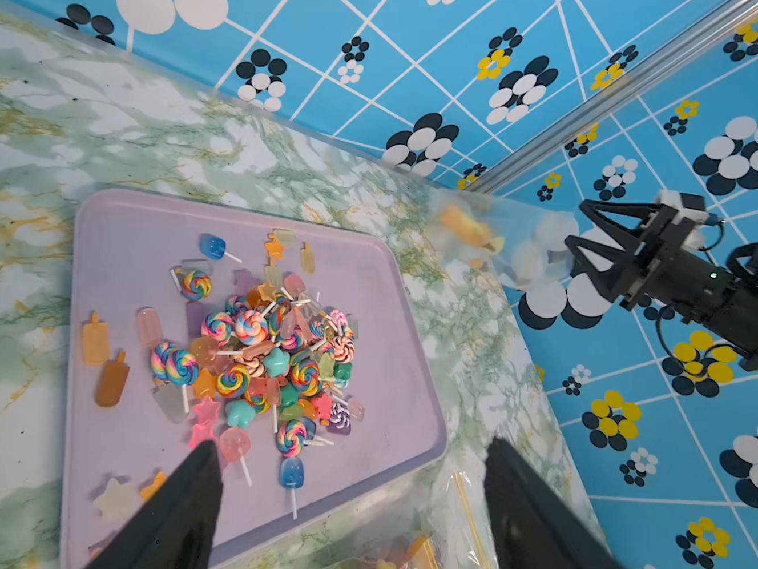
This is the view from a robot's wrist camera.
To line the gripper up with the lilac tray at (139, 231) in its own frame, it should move 180 mm to the left and 54 mm down.
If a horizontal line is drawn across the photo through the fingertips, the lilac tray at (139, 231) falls above it.
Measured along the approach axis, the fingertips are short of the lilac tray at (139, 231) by 241 mm.
